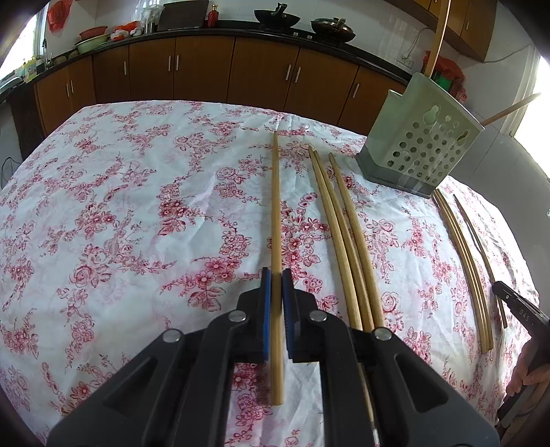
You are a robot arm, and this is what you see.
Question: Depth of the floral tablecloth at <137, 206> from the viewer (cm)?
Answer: 14 centimeters

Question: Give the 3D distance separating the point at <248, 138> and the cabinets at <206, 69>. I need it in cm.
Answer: 121 centimeters

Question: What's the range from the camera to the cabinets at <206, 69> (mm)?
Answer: 992 millimeters

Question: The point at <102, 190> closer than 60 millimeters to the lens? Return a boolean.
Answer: false

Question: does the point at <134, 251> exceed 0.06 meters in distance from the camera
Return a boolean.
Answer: true

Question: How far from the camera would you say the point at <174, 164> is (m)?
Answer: 0.18 meters

